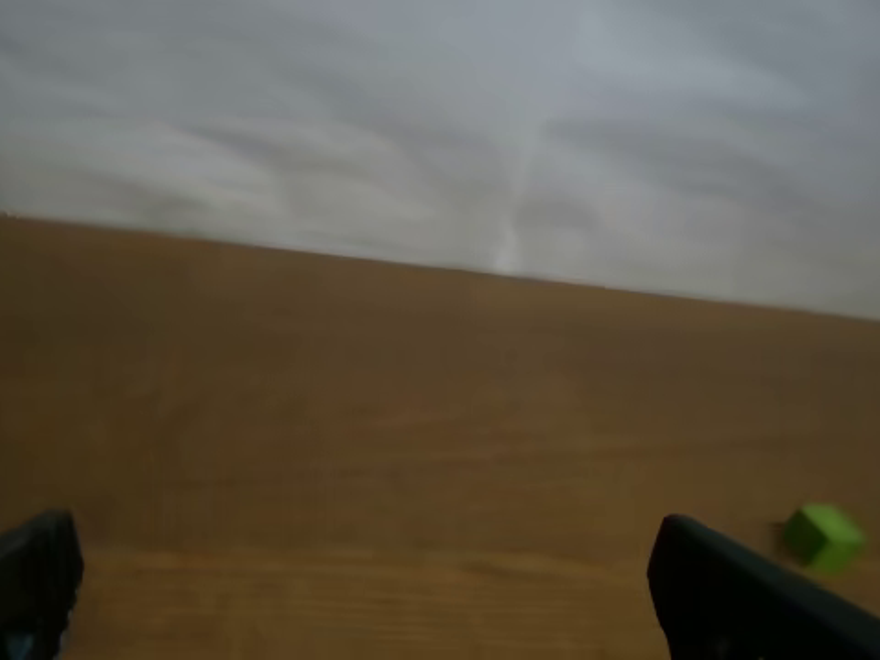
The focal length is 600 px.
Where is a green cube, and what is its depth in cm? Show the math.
Pixel: (824, 539)
Endpoints: (799, 560), (844, 515)
Apparent size = √((844 - 799)² + (560 - 515)²) = 64 px
Physical size ≈ 4.0 cm
Distance = focal length · physical size / apparent size = 600 · 4.0 / 64 = 37.5 cm
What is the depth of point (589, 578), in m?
0.319
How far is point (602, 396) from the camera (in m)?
0.482
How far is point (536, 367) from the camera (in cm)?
50.7
